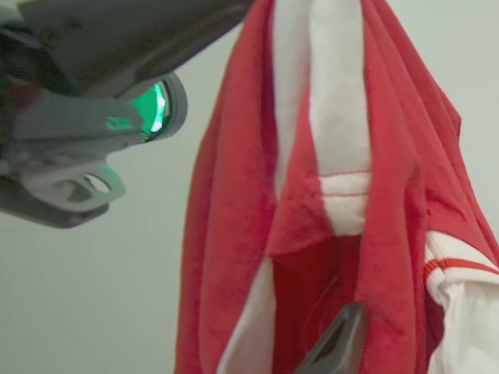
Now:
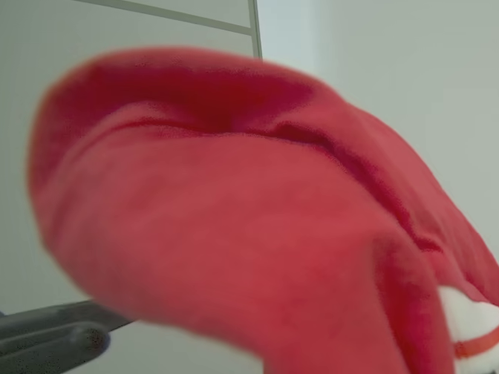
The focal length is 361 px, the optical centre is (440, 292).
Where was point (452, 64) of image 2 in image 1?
out of view
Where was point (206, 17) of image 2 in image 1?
out of view
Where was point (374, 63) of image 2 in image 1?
out of view
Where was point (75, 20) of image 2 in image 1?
out of view
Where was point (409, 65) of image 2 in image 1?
out of view
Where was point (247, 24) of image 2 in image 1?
out of view
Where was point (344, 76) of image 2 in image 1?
out of view
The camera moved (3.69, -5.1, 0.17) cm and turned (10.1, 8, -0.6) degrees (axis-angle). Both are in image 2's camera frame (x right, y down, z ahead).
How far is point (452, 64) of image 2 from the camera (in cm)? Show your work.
In image 1: out of view, so can't triangulate
Depth ≈ 57.3 cm
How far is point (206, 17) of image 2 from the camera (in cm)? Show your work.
In image 1: out of view, so can't triangulate
Depth ≈ 56.9 cm
